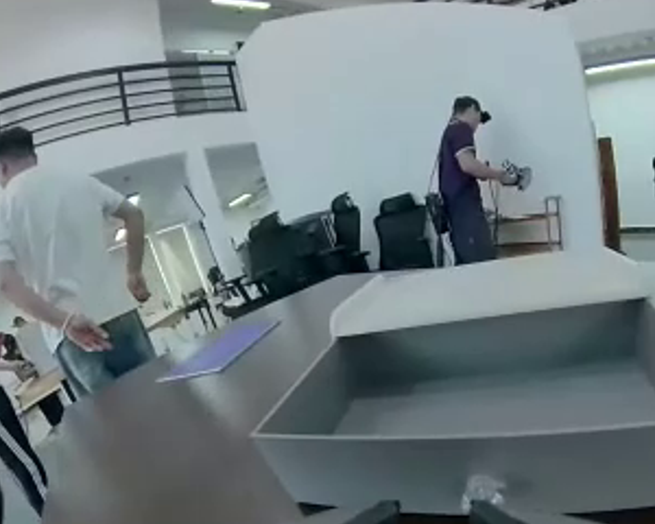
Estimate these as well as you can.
(1) Which is nearest the camera out of the spot at column 372, row 363 and the spot at column 263, row 105?
A. the spot at column 263, row 105
B. the spot at column 372, row 363
Solution: B
(2) Give me the depth of the spot at column 479, row 348.
A. 14.1 centimeters
B. 9.1 centimeters
C. 21.9 centimeters
Solution: C
(3) How long would a straight line from the spot at column 551, row 315 to the spot at column 616, row 289 be?
A. 10.4 centimeters
B. 5.0 centimeters
C. 3.5 centimeters
D. 7.2 centimeters
Solution: B
